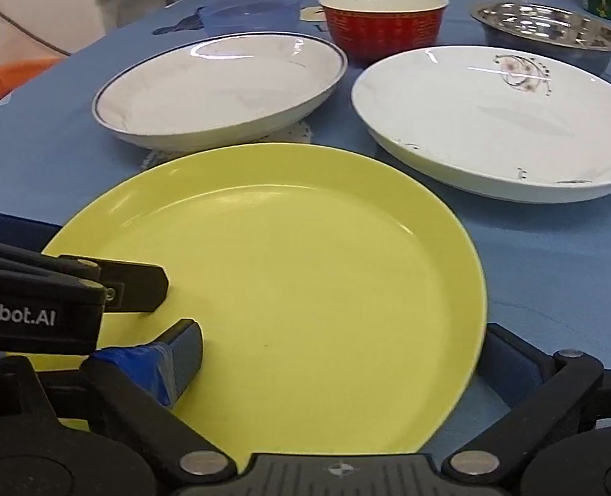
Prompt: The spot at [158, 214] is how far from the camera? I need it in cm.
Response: 22.1cm

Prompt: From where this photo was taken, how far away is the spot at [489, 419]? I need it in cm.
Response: 12.1cm

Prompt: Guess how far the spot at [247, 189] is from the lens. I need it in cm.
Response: 22.8cm

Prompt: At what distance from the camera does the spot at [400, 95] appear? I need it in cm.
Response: 27.3cm

